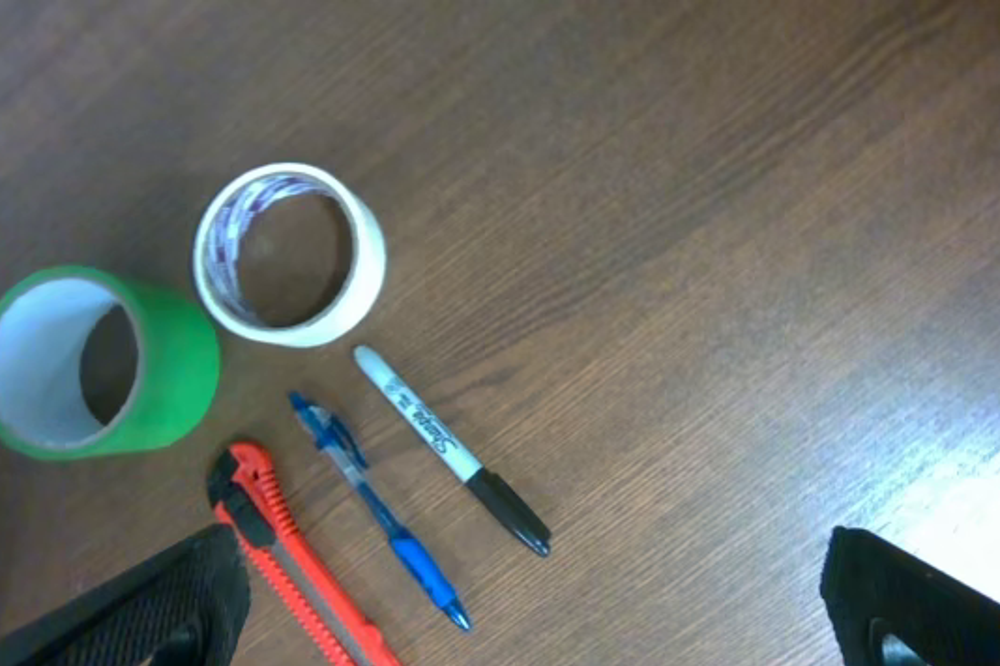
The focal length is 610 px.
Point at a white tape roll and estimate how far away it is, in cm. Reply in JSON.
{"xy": [276, 180], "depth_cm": 30.8}
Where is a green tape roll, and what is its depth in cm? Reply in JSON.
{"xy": [44, 318], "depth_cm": 29.6}
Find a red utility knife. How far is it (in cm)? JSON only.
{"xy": [248, 502], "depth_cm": 30.0}
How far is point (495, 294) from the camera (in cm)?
30.9
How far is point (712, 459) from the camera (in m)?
0.289
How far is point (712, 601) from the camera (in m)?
0.283
